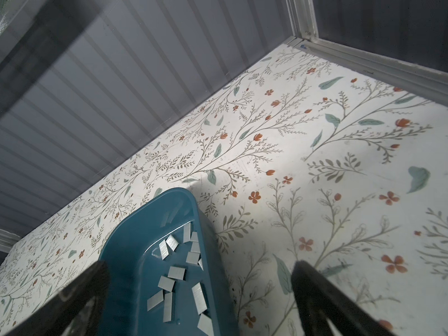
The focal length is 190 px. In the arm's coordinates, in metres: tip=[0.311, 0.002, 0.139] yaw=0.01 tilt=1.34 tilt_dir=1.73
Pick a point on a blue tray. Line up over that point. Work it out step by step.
Blue tray: at (128, 261)
Spot straight below the gripper: (275, 319)
Error right in the picture ≈ -0.191 m
Error up in the picture ≈ 0.081 m
Picture right, in the arm's axes = (cos(yaw), sin(yaw)) = (cos(0.01), sin(0.01)) = (1.000, 0.010)
Picture up, in the arm's axes = (-sin(yaw), cos(yaw)) = (-0.010, 1.000)
Move = error right × picture right + error up × picture up = -0.191 × (1.000, 0.010) + 0.081 × (-0.010, 1.000) = (-0.192, 0.079) m
Goal = tip + move = (0.311, 0.002) + (-0.192, 0.079) = (0.119, 0.081) m
Distance to move = √((-0.192)² + 0.079²) = 0.208 m
Lined up before the move (within 0.02 m)? 0.208 ≥ 0.02, so no
